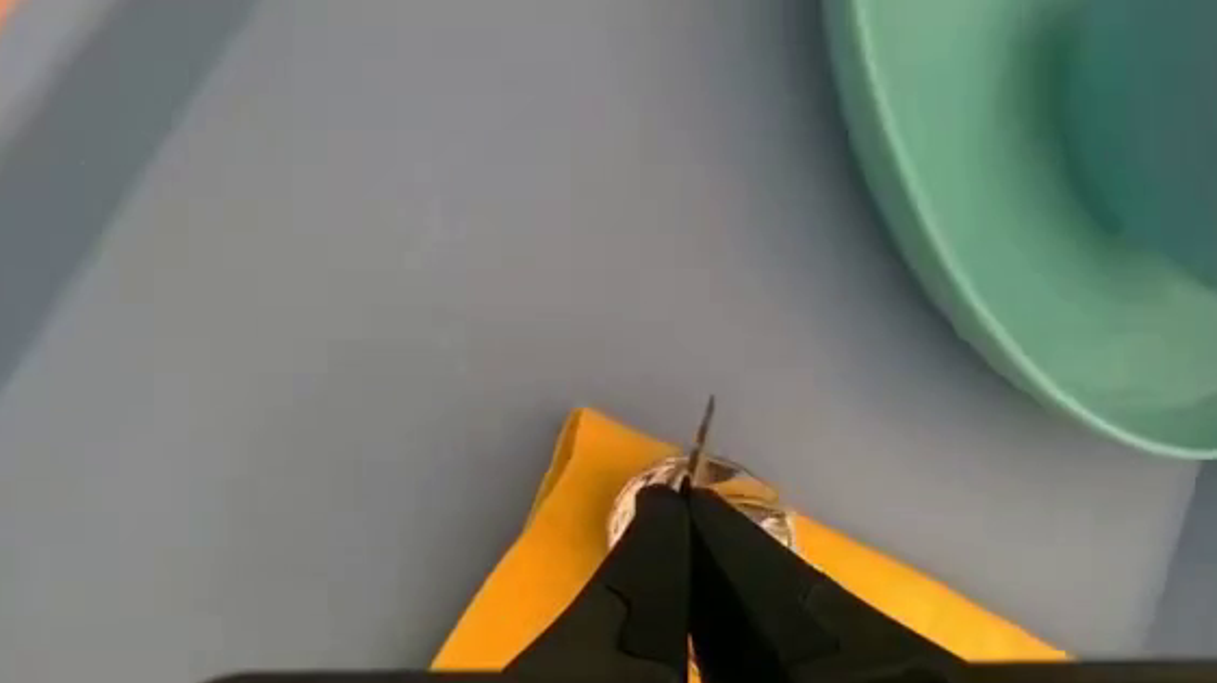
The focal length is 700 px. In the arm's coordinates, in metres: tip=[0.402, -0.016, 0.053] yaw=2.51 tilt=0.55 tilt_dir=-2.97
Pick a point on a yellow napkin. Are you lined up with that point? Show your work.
Yellow napkin: at (601, 454)
Going straight down, the gripper lands at: (574, 485)
Offset right in the image ≈ 0.006 m
Offset up in the image ≈ 0.007 m
Image right, in the arm's axes = (cos(yaw), sin(yaw)) = (cos(2.51), sin(2.51)) = (-0.807, 0.590)
Image up, in the arm's axes = (-sin(yaw), cos(yaw)) = (-0.590, -0.807)
Move = offset right · image right + offset up · image up = 0.006 · (-0.807, 0.590) + 0.007 · (-0.590, -0.807) = (-0.009, -0.002) m
Target = tip + move = (0.402, -0.016) + (-0.009, -0.002) = (0.393, -0.018) m
Distance to move = √((-0.009)² + (-0.002)²) = 0.009 m
Lined up (within 0.02 m)? 0.009 < 0.02, so yes
